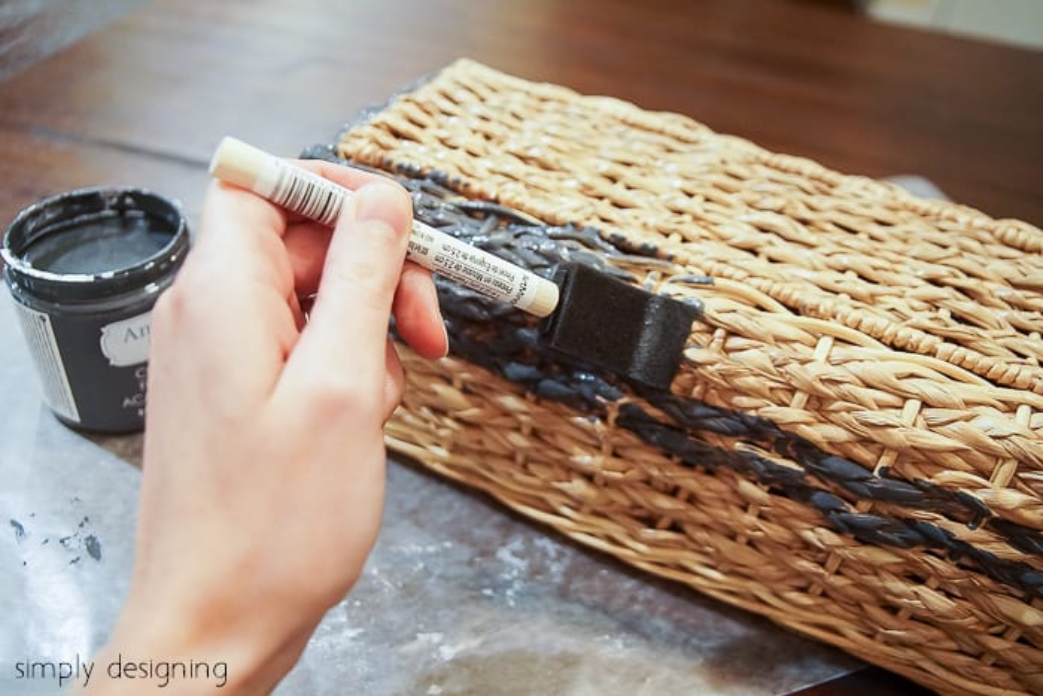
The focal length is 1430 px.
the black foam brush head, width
About 2.4 cm, judging by the image.

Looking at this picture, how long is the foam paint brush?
14.1 cm.

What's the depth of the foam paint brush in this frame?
I'd say 40.0 cm.

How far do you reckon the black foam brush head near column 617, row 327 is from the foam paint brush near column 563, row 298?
The distance is about 1.7 cm.

